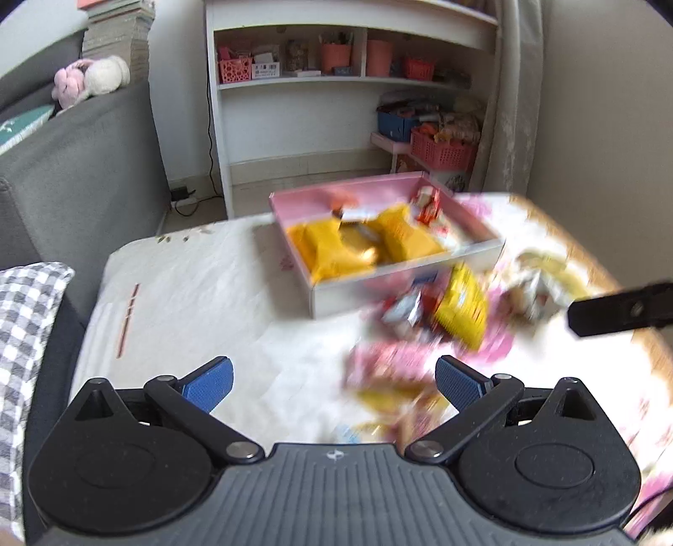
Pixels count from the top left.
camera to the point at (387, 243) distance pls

About 36.9 centimetres

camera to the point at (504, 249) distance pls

About 40.8 centimetres

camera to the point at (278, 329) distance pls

About 30.0 centimetres

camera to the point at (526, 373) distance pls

About 25.8 centimetres

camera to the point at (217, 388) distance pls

About 11.7 centimetres

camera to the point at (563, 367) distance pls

About 25.9 centimetres

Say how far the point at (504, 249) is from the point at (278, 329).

About 33.7 centimetres

